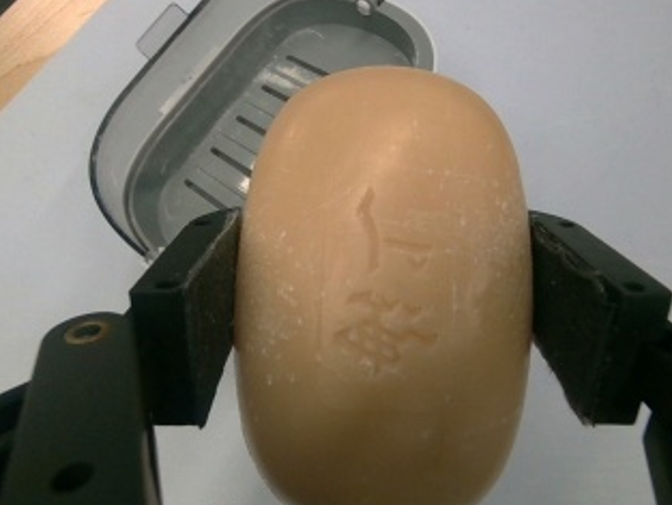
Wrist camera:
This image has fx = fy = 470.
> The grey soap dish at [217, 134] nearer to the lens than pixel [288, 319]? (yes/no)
no
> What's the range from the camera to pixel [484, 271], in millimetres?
around 83 mm
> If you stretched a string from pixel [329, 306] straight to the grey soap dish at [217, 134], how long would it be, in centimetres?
around 13.0 cm
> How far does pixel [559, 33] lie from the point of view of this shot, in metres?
around 0.211 m
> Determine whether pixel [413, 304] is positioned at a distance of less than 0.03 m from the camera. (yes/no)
no
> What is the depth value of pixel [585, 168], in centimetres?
around 19.8 cm
